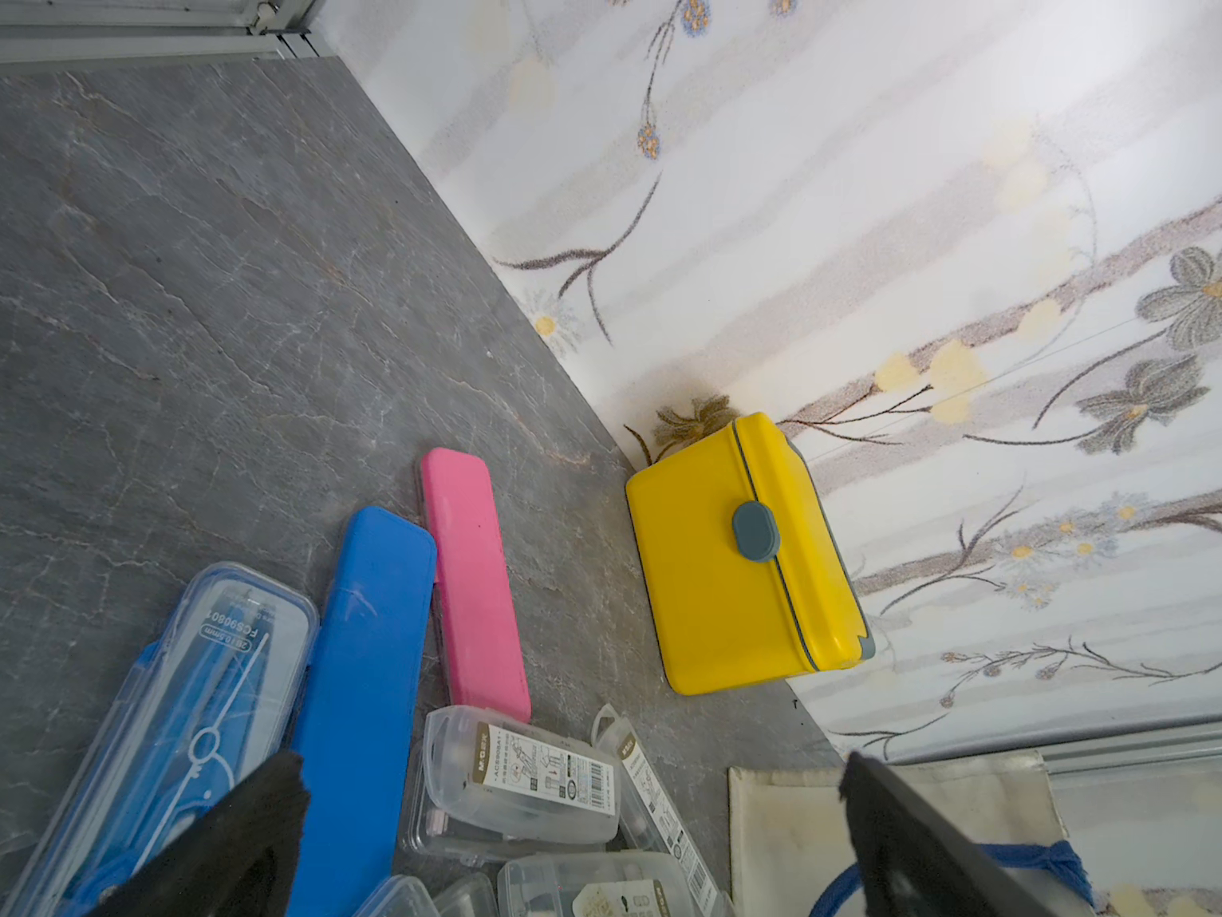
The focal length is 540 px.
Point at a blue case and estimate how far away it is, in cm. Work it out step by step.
Location: (349, 743)
Opposite edges: (300, 712), (412, 728)
Size in pixels = √((412 - 300)² + (728 - 712)²) = 113 px
Physical size ≈ 4.9 cm
Distance from the camera = focal length · physical size / size in pixels = 540 · 4.9 / 113 = 23.4 cm
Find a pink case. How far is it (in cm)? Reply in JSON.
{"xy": [477, 620], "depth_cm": 29.7}
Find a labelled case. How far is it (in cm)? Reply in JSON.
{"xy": [525, 783], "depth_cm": 25.2}
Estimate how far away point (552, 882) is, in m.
0.24
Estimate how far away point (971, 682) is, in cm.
74.1
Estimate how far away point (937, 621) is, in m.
0.69
